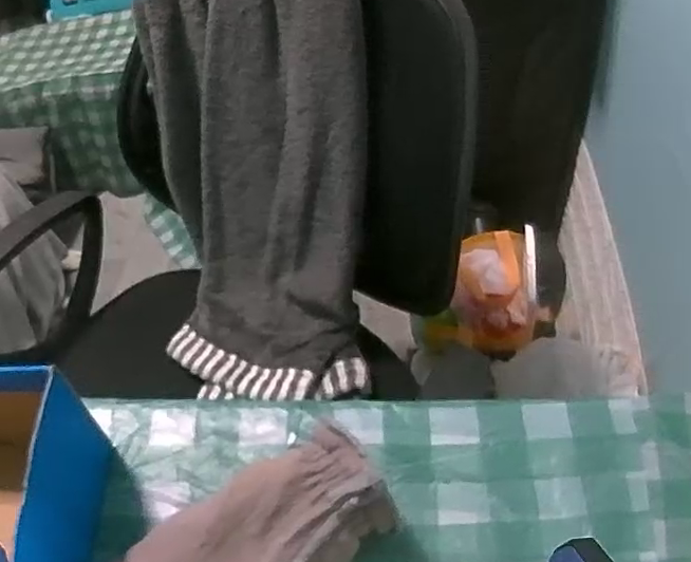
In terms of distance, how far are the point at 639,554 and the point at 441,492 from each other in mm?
149

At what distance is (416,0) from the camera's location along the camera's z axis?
542 mm

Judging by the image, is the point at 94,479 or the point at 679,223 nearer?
the point at 94,479

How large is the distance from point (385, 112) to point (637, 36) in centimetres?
45.8

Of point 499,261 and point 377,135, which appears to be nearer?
point 377,135

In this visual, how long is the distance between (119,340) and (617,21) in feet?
2.808

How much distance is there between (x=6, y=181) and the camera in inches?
50.55

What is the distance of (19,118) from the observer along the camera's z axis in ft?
4.981

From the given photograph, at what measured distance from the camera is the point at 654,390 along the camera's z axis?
0.763 metres

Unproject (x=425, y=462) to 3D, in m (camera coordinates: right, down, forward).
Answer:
(0.057, 0.125, 0.441)

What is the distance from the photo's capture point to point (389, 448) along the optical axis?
448 mm

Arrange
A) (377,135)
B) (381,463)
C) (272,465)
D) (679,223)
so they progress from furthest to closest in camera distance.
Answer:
(679,223)
(377,135)
(381,463)
(272,465)

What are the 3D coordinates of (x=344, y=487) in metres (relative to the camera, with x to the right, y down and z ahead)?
(0.001, 0.117, 0.360)

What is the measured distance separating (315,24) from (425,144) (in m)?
0.153

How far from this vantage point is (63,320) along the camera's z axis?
83.1cm

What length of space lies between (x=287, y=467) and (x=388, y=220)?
0.329 m

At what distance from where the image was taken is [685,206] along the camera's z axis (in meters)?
0.691

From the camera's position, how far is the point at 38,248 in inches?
53.67

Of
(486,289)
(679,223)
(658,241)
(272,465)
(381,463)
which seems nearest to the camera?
(272,465)

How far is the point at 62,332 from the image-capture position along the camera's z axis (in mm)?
822

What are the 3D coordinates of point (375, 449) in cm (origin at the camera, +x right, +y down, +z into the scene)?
(2.2, 11.8, 44.9)

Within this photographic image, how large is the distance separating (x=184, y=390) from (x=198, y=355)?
4.6cm

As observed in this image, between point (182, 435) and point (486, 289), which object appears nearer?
point (182, 435)
